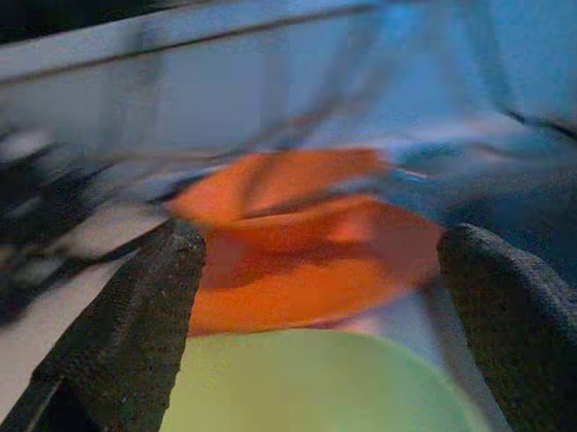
1. please estimate depth for pixel 175,273
3.2 inches
2. Assess if pixel 330,412 is at a larger distance from the camera than pixel 451,91.
No
3. camera to pixel 348,415 distance pls
6.9 inches
4. How far is pixel 330,412 to pixel 449,163?
14.5 inches
5. Assess if pixel 449,163 is at a larger distance from the camera than pixel 20,296.
Yes
